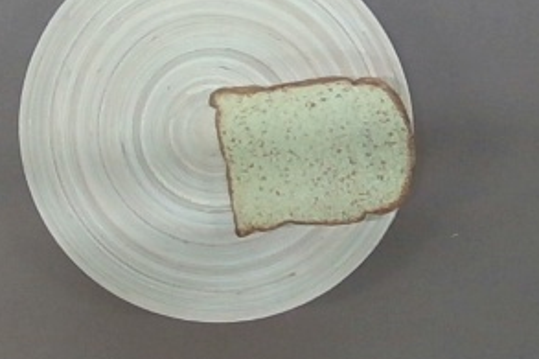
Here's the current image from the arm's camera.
Find the true width of the bread.
0.140 m.

How far away does the plate sit from the point where this was shot?
0.540 m.

Tell me the distance from the camera to the bread.
0.527 m.

